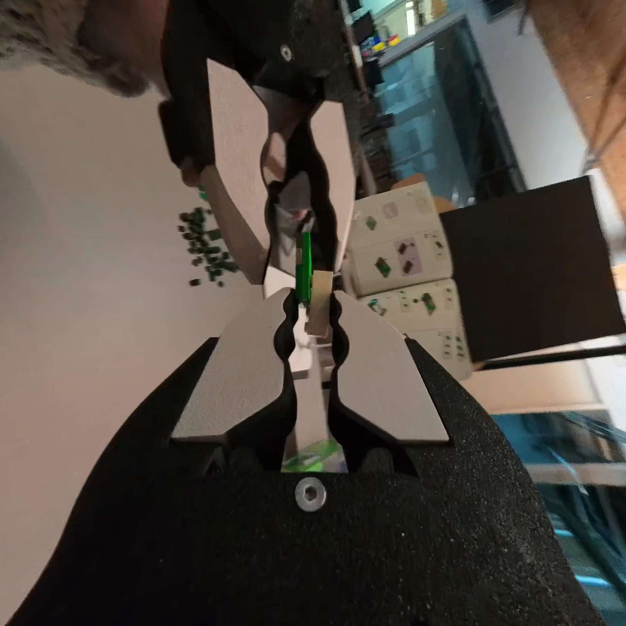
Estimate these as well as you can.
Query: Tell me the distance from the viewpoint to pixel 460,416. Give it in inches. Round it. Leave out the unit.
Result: 3
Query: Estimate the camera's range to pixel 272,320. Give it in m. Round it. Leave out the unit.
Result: 0.10
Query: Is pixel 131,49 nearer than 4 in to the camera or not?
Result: No
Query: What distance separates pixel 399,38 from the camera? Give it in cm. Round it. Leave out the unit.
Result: 477
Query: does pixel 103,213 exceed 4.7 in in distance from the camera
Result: Yes
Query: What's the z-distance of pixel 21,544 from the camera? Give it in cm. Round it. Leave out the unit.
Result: 18
